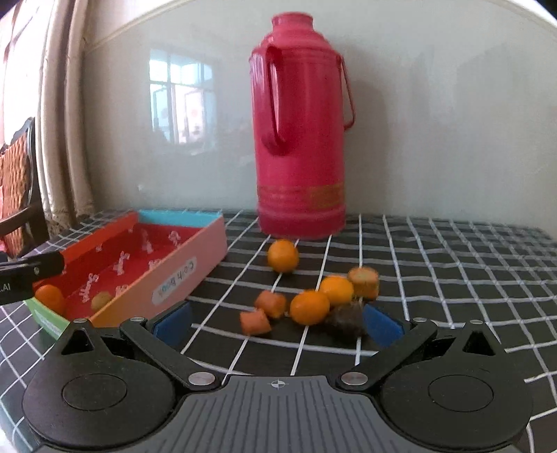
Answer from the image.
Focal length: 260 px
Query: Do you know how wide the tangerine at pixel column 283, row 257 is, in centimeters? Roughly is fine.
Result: That'd be about 3 centimeters.
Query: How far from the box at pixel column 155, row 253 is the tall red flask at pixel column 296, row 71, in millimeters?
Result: Roughly 326 millimeters in a straight line.
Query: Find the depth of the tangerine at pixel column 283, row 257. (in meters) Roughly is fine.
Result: About 0.28 meters from the camera.
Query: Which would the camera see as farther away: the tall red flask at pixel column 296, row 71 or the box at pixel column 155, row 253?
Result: The box, by depth.
